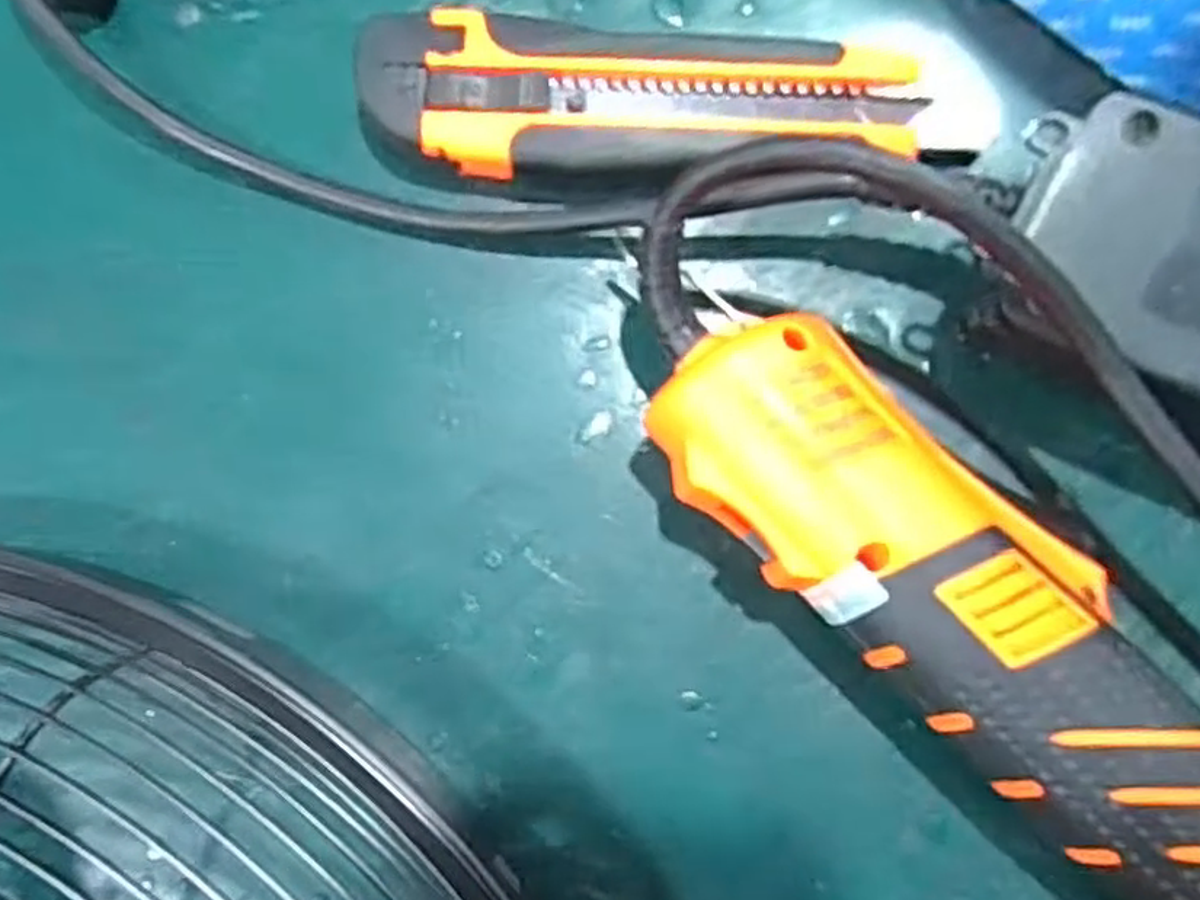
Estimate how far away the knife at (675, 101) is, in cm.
23.8
